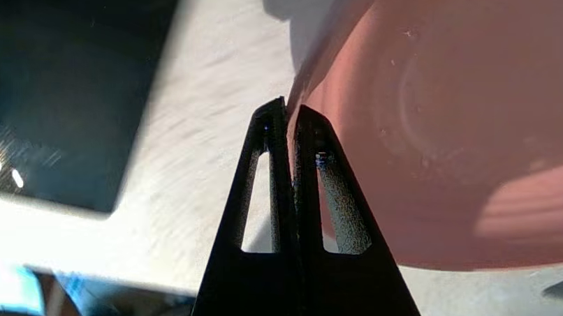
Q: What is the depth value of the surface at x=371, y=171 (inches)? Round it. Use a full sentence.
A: The depth of the surface at x=371, y=171 is 8in.
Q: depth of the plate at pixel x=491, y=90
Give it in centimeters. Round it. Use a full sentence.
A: The distance between the lens and the plate at pixel x=491, y=90 is 19cm.
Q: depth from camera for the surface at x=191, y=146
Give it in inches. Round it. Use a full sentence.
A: From where the picture was taken, the surface at x=191, y=146 is about 7in away.
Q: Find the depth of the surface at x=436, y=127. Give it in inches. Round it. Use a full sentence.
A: The surface at x=436, y=127 sits 8in from the camera.
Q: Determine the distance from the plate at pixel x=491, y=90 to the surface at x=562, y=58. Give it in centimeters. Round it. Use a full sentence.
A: Going straight from the plate at pixel x=491, y=90 to the surface at x=562, y=58 covers 3cm.
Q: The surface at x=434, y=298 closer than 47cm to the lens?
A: yes
